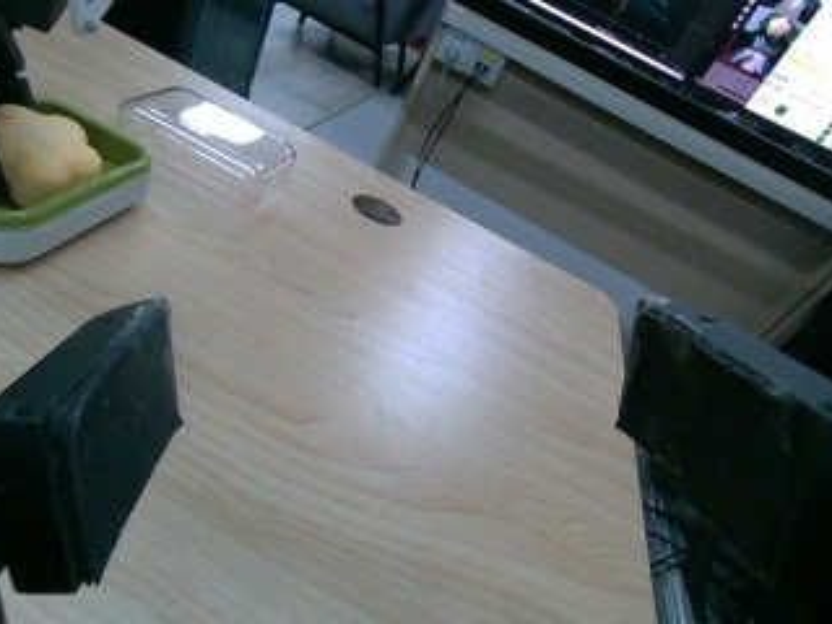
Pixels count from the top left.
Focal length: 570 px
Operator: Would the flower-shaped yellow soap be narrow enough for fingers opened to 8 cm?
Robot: Yes
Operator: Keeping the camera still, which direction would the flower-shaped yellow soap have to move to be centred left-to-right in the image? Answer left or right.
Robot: Right
